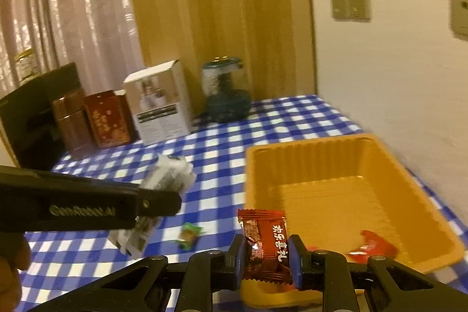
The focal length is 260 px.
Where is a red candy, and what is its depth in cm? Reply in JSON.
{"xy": [267, 244], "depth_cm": 14.1}
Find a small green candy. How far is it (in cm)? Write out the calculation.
Position in the image: (189, 234)
Edges: (183, 250), (194, 224)
Apparent size = √((194 - 183)² + (250 - 224)²) = 28 px
Real size ≈ 3.9 cm
Depth = focal length × real size / apparent size = 260 × 3.9 / 28 = 36.2 cm
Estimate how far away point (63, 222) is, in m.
0.082
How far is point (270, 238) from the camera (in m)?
0.145
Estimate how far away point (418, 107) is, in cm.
35.8
